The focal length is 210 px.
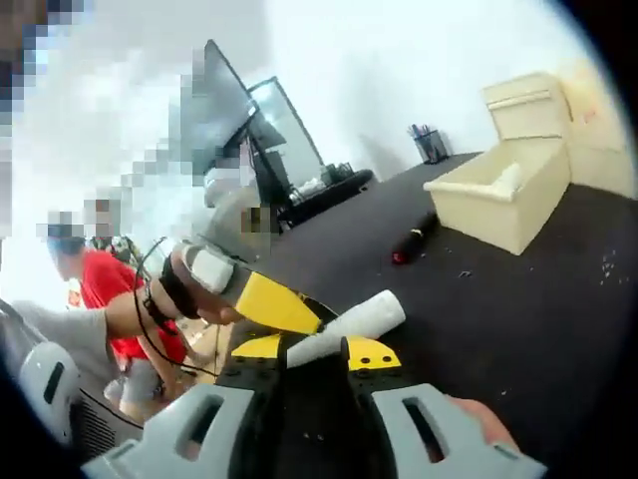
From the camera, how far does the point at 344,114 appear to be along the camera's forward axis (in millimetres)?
1171

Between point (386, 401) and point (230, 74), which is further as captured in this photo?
point (230, 74)

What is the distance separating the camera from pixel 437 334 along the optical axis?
110 millimetres

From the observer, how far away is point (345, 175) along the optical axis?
1.373 metres

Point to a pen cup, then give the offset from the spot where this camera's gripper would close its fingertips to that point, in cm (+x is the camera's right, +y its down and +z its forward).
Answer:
(431, 145), offset (35.0, -35.3, 42.4)

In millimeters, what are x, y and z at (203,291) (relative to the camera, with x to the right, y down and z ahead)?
(-111, 52, 181)

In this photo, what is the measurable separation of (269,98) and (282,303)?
2.720 meters

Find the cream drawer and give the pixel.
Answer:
(498, 205)

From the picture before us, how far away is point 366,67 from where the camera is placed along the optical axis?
2.177ft

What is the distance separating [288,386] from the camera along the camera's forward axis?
0.411ft

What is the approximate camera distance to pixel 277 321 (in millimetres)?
108

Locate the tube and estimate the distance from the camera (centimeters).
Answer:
[354, 321], 12.3 centimeters

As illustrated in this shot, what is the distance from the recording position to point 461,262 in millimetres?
155

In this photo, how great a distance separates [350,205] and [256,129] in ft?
2.806

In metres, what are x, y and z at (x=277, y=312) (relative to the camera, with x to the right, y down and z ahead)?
(-0.022, 0.041, 0.110)

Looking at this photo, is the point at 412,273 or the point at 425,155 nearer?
the point at 412,273

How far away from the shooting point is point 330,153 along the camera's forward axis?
1.953 meters

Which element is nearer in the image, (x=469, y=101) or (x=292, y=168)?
(x=469, y=101)

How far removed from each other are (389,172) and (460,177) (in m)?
0.952

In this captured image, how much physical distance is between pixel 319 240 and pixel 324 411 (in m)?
0.333
